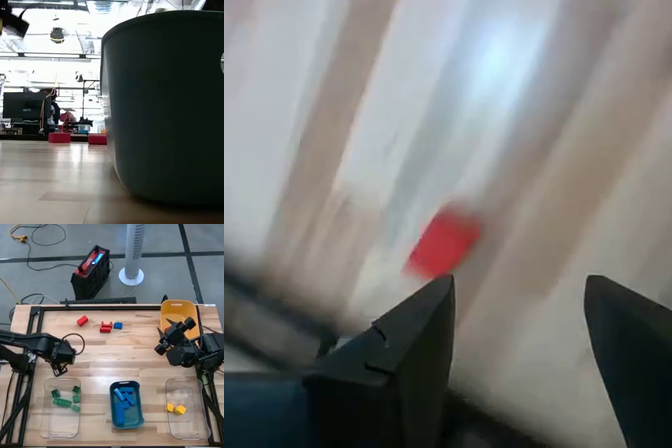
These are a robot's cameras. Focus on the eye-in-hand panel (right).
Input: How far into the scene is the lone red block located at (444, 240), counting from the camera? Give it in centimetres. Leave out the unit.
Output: 27.6
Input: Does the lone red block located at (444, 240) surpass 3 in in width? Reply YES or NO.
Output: NO
